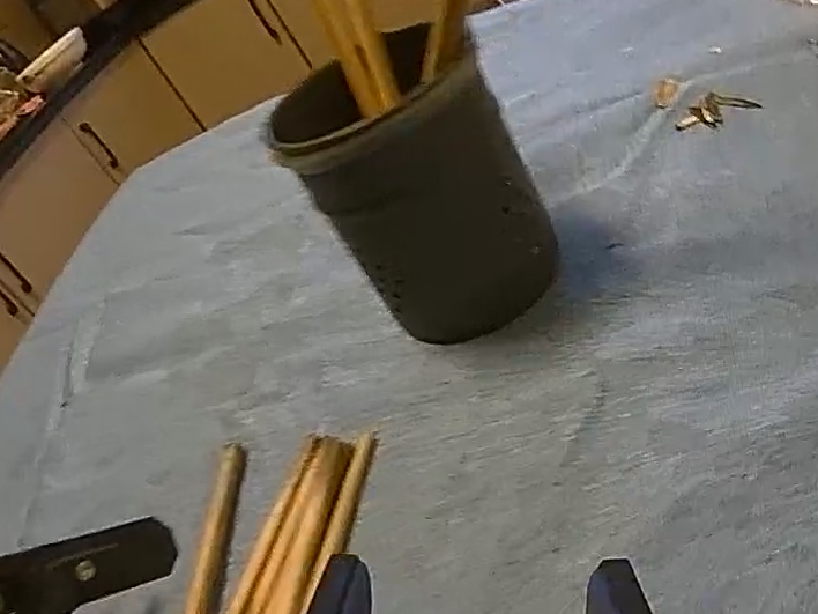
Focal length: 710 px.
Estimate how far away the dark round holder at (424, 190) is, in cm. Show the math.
Physical size ≈ 6.8 cm
Opposite edges: (337, 233), (514, 145)
Size in the image = √((514 − 337)² + (233 − 145)²) = 198 px
Depth = focal length × physical size / size in the image = 710 × 6.8 / 198 = 24.4 cm
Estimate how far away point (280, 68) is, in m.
1.503
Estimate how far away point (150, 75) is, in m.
1.471
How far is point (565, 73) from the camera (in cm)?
38.0
